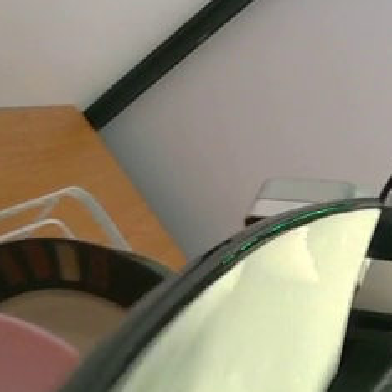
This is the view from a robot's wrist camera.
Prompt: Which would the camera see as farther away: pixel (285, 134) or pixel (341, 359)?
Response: pixel (285, 134)

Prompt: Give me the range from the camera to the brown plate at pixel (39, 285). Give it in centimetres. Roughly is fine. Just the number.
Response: 38

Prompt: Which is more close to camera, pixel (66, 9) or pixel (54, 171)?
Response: pixel (66, 9)

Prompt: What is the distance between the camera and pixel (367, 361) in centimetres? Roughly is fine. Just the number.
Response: 24

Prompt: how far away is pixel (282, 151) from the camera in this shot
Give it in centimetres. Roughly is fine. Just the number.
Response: 91

